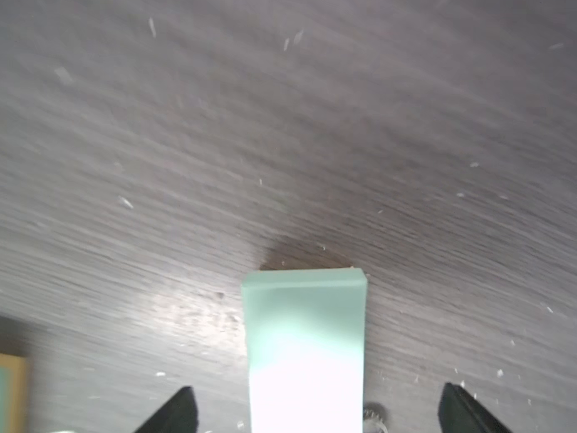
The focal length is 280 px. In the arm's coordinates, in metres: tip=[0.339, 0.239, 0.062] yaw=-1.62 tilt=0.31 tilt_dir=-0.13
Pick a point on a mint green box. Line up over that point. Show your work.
Mint green box: at (305, 307)
Where the gripper would land: (327, 359)
Error right in the image ≈ -0.010 m
Error up in the image ≈ 0.023 m
Image right, in the arm's axes = (cos(yaw), sin(yaw)) = (cos(-1.62), sin(-1.62)) = (-0.049, -0.999)
Image up, in the arm's axes = (-sin(yaw), cos(yaw)) = (0.999, -0.049)
Move = error right × image right + error up × image up = -0.010 × (-0.049, -0.999) + 0.023 × (0.999, -0.049) = (0.023, 0.009) m
New position = tip + move = (0.339, 0.239) + (0.023, 0.009) = (0.362, 0.248) m
Distance to move = √(0.023² + 0.009²) = 0.025 m
Already lined up (within 0.02 m)? 0.025 ≥ 0.02, so no
